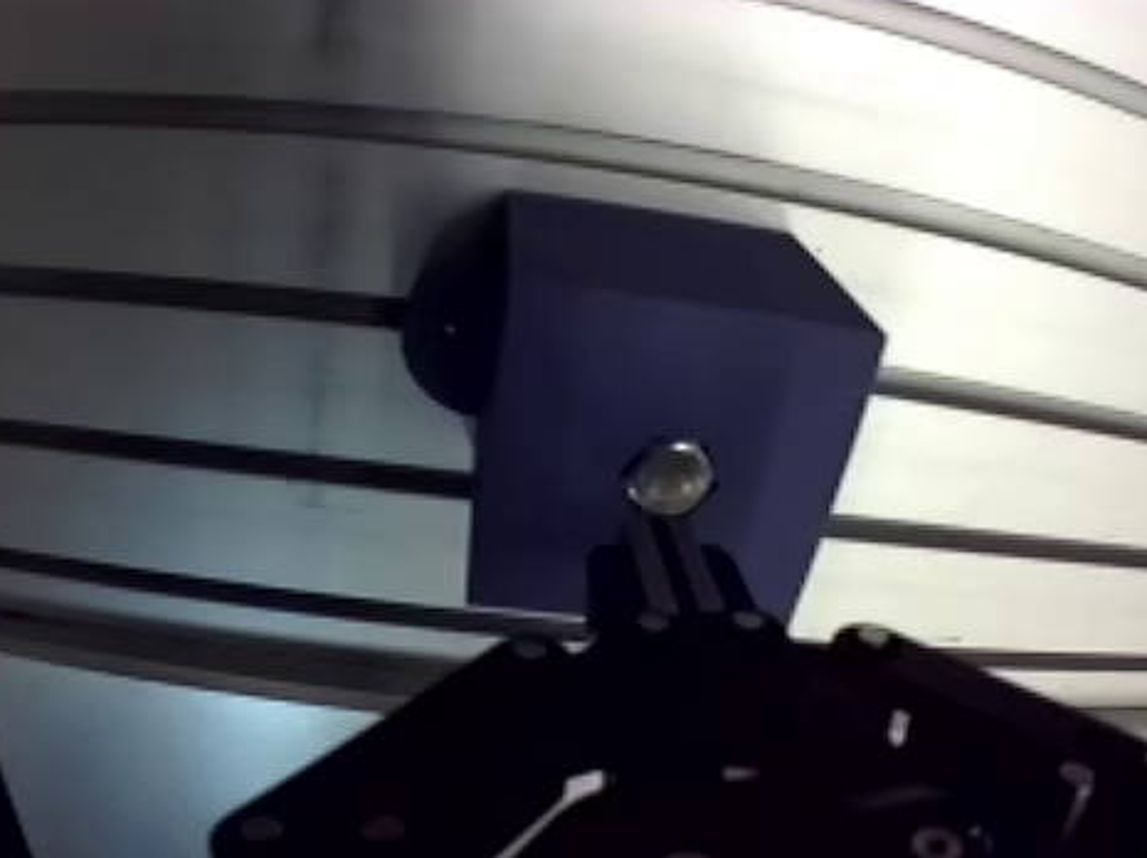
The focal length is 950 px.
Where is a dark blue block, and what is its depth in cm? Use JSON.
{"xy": [686, 331], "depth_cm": 17.3}
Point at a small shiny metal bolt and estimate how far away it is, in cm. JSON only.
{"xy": [669, 474], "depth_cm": 18.6}
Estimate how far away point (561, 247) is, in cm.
19.1
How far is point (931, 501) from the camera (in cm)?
27.3
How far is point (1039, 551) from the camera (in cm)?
28.7
